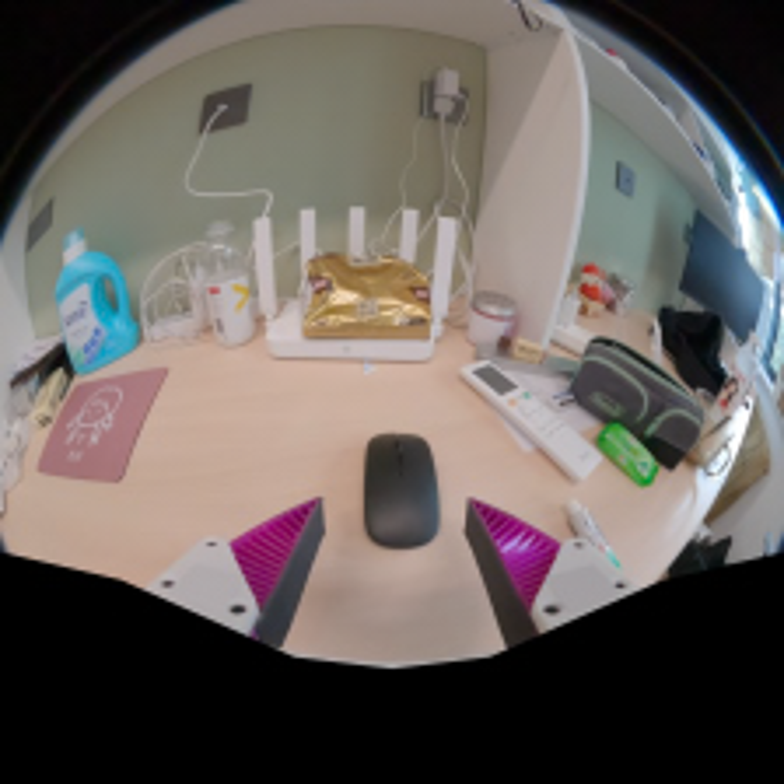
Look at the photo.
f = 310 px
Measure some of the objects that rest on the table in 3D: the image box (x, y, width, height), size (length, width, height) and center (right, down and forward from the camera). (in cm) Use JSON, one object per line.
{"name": "black computer mouse", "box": [364, 434, 77, 116], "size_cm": [9.5, 5.5, 2.5], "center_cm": [0.7, 7.8, 23.6]}

